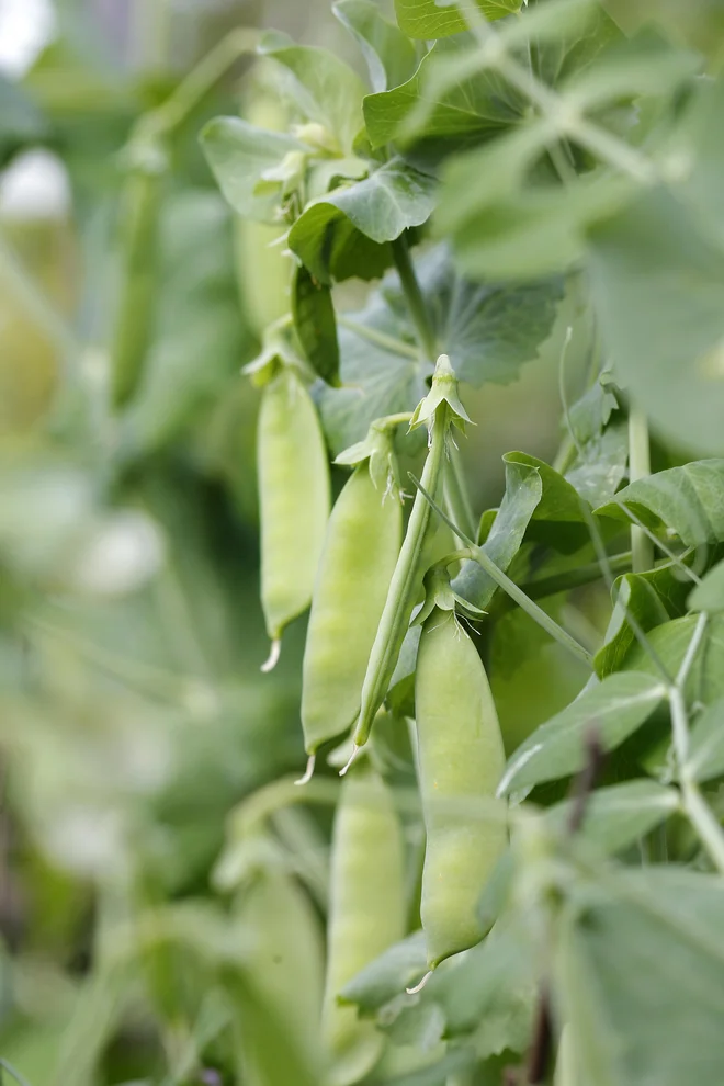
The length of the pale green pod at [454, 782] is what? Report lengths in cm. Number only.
6.4

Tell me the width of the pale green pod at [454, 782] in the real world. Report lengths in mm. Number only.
14

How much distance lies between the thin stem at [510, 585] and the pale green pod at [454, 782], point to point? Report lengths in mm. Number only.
40

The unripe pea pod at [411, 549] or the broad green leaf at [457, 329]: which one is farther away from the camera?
broad green leaf

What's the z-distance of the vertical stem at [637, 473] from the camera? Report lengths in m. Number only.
0.356

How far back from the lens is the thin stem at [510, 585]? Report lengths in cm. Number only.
32.2

